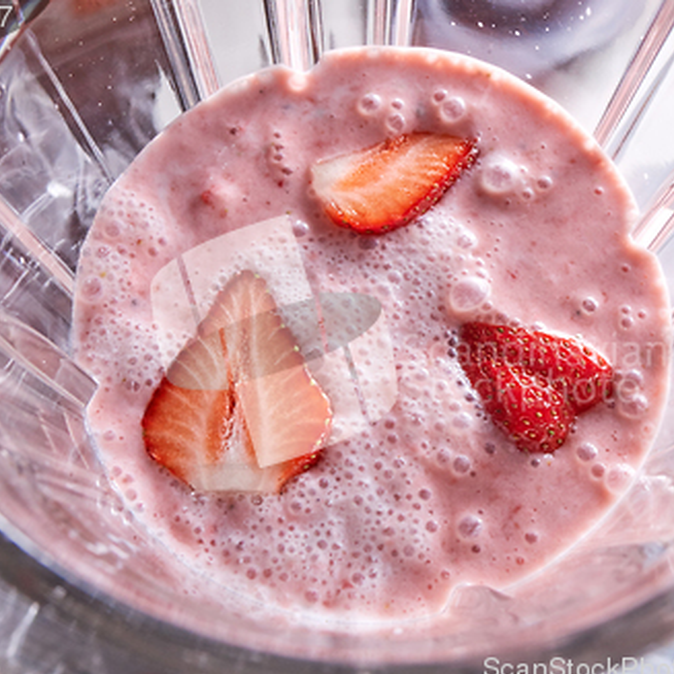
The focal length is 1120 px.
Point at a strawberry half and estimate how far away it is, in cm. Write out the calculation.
Pixel: (238, 400)
Opposite edges: (223, 489), (258, 277)
Apparent size = √((258 − 223)² + (489 − 277)²) = 215 px
Physical size ≈ 3.9 cm
Distance from the camera = focal length × physical size / apparent size = 1120 × 3.9 / 215 = 20.3 cm
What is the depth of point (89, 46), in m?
0.222
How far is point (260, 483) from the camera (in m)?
0.203
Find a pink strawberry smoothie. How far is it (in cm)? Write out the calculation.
Pixel: (425, 289)
Opposite edges: (306, 75), (462, 582)
Apparent size = √((462 − 306)² + (582 − 75)²) = 530 px
Physical size ≈ 10.2 cm
Distance from the camera = focal length × physical size / apparent size = 1120 × 10.2 / 530 = 21.6 cm
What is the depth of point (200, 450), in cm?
20.4
